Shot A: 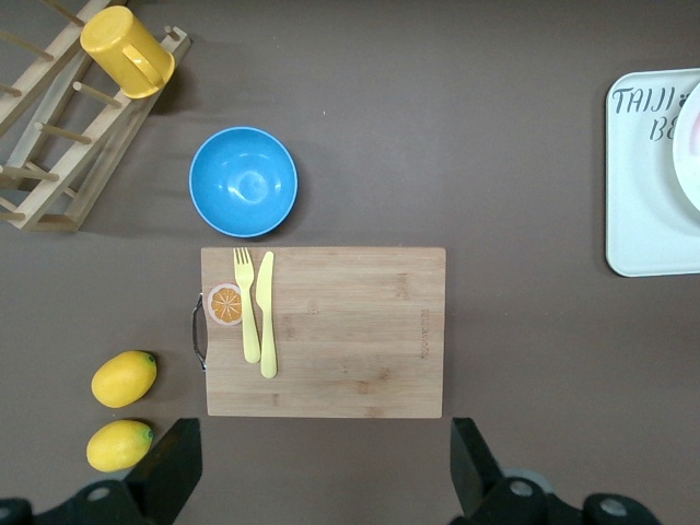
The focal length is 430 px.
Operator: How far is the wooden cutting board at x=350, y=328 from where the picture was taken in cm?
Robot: 57.5 cm
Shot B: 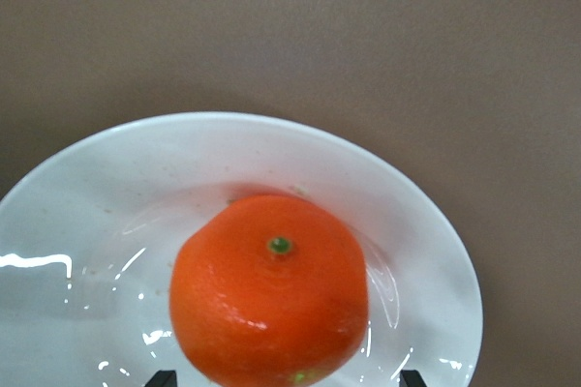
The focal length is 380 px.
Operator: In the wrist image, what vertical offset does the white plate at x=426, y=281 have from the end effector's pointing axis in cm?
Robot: 4.3 cm up
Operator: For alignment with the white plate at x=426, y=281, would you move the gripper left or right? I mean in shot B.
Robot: Right
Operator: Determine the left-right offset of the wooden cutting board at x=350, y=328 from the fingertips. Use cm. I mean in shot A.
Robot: 0.6 cm to the right
